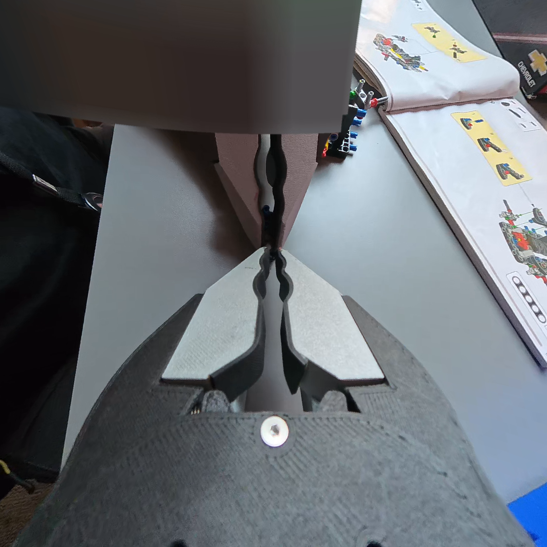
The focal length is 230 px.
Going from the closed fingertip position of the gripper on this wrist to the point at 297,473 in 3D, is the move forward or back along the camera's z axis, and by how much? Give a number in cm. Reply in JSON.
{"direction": "back", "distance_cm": 10.9}

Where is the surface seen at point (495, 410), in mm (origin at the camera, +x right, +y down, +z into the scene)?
(150, 92, 155)

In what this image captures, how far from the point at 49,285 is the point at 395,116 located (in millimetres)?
354

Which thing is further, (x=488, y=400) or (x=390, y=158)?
(x=390, y=158)

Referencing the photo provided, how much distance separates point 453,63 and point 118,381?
0.440 meters

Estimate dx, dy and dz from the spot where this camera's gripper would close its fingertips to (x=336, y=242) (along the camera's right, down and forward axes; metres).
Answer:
(0.051, -0.011, 0.032)

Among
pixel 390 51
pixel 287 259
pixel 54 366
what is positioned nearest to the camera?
pixel 287 259

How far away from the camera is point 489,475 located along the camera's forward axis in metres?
0.141

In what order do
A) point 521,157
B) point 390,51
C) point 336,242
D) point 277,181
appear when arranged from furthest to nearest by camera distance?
point 390,51 > point 521,157 > point 336,242 > point 277,181

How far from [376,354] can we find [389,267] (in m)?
0.130

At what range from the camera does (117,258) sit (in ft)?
0.516

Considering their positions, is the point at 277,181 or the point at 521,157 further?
the point at 521,157

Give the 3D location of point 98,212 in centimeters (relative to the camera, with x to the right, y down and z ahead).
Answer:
(-15.1, -5.2, 19.8)

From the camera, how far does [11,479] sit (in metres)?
0.214

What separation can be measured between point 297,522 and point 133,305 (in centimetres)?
14.6

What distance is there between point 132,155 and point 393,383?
231 millimetres

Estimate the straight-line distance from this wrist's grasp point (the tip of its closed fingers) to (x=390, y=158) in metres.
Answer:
0.169

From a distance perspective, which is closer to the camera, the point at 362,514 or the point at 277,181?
the point at 362,514

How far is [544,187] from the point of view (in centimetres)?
23.3

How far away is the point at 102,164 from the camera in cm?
27.6

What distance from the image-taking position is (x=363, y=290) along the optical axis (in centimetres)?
17.3

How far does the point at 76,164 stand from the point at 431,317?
1.101 ft

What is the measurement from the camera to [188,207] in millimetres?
178

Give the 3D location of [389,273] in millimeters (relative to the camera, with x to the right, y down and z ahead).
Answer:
(92, 0, 181)

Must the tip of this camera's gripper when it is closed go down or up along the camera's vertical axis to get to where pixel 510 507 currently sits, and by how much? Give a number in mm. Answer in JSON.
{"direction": "down", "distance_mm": 148}

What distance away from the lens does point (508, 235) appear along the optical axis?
0.204 m

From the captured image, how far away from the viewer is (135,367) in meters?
0.067
